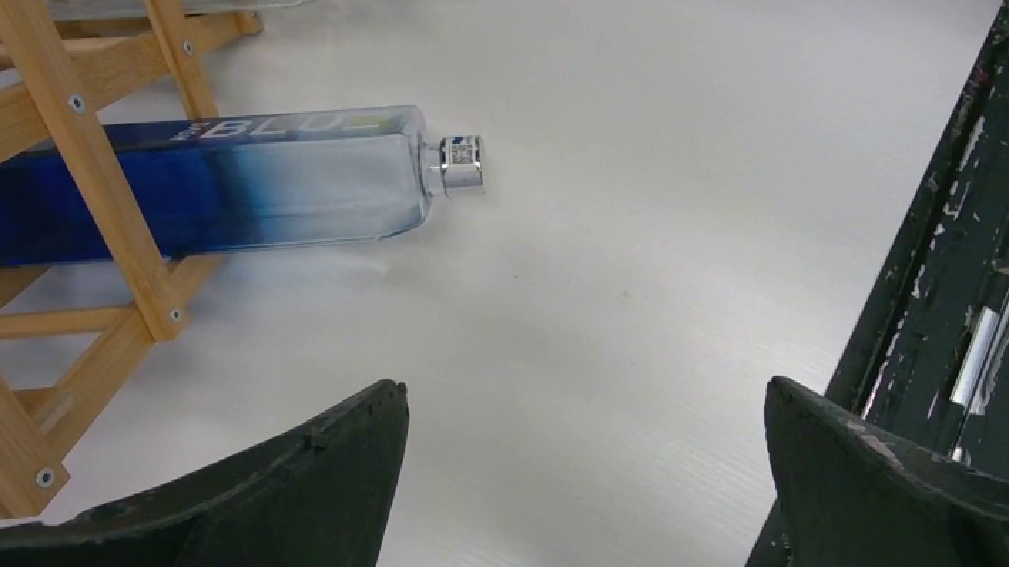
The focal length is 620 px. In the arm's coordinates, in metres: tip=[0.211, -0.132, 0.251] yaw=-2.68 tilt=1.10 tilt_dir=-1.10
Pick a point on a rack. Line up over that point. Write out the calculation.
Rack: pixel (84, 69)
Spot straight below the gripper: (591, 428)
Error right in the image ≈ -0.229 m
Error up in the image ≈ 0.157 m
Image right, in the arm's axes = (cos(yaw), sin(yaw)) = (cos(-2.68), sin(-2.68)) = (-0.895, -0.445)
Image up, in the arm's axes = (-sin(yaw), cos(yaw)) = (0.445, -0.895)
Move = error right * image right + error up * image up = -0.229 * (-0.895, -0.445) + 0.157 * (0.445, -0.895) = (0.275, -0.039) m
Goal = tip + move = (0.211, -0.132) + (0.275, -0.039) = (0.486, -0.171) m
Length of the move = sqrt(0.275^2 + (-0.039)^2) = 0.278 m
Already lined up (within 0.02 m)? 0.278 >= 0.02, so no
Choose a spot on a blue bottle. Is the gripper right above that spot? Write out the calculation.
Blue bottle: pixel (302, 177)
Spot straight below the gripper: (591, 428)
Error right in the image ≈ -0.147 m
Error up in the image ≈ 0.124 m
Image right, in the arm's axes = (cos(yaw), sin(yaw)) = (cos(-2.68), sin(-2.68)) = (-0.895, -0.445)
Image up, in the arm's axes = (-sin(yaw), cos(yaw)) = (0.445, -0.895)
Move = error right * image right + error up * image up = -0.147 * (-0.895, -0.445) + 0.124 * (0.445, -0.895) = (0.187, -0.046) m
Goal = tip + move = (0.211, -0.132) + (0.187, -0.046) = (0.398, -0.178) m
Length of the move = sqrt(0.187^2 + (-0.046)^2) = 0.193 m
Lined up (within 0.02 m)? 0.193 >= 0.02, so no
